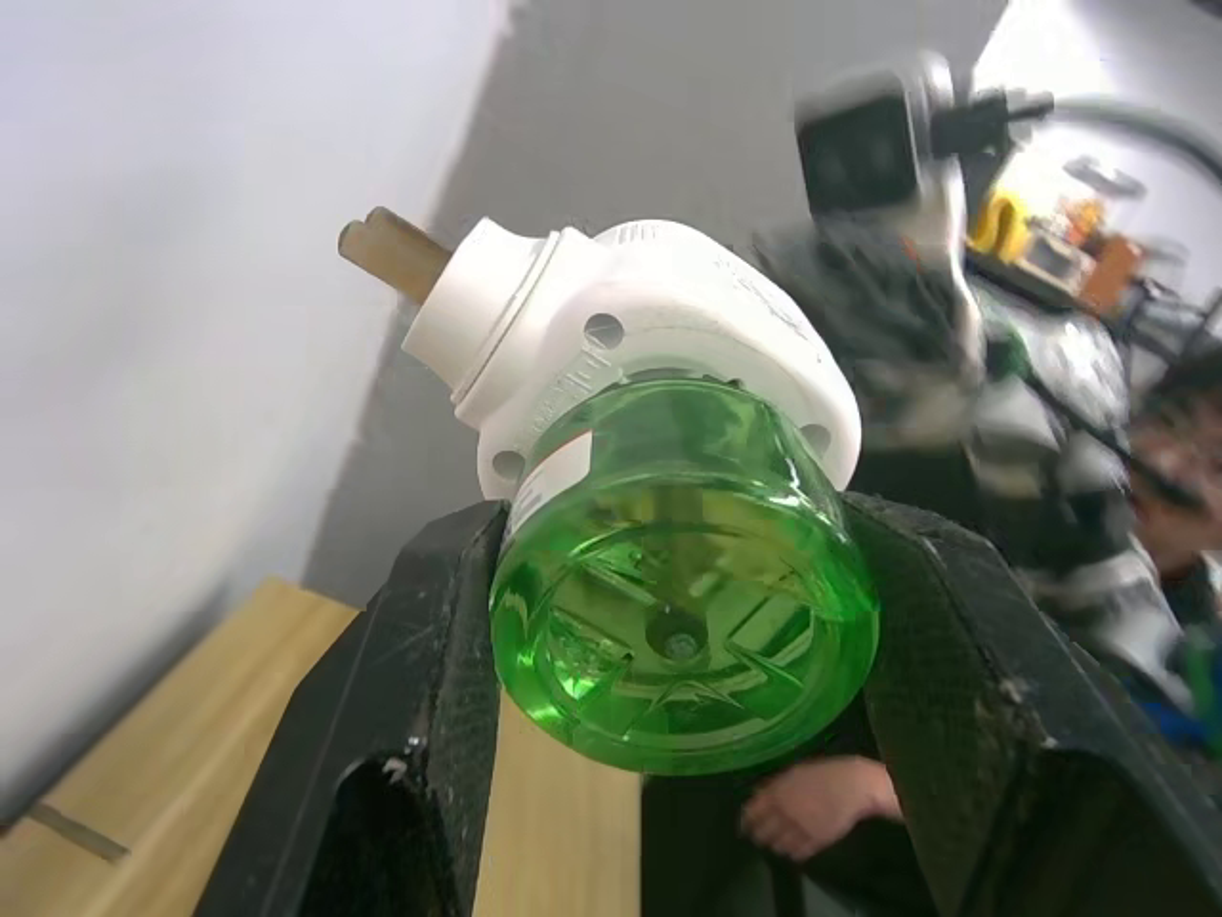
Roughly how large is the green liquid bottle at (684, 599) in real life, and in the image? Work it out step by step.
Physical span ≈ 4.9 cm
Edges: (684, 379), (684, 772)
Apparent span = 772 − 379 = 393 px
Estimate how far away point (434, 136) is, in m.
0.558
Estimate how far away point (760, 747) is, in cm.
9.0
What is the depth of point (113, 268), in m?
0.247
